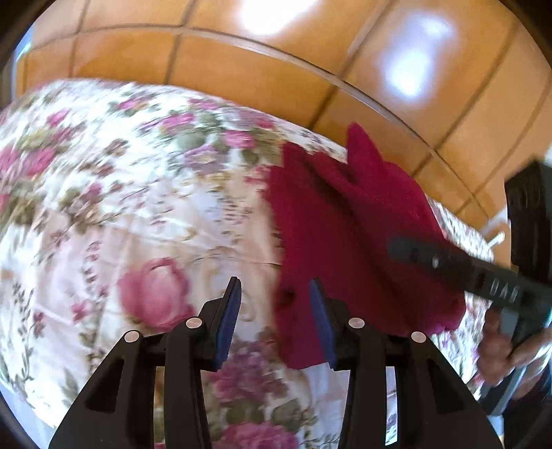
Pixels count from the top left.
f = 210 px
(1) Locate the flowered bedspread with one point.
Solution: (138, 207)
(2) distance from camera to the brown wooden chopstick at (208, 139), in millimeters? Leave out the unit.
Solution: brown wooden chopstick not found
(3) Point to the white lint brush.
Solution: no white lint brush in this image
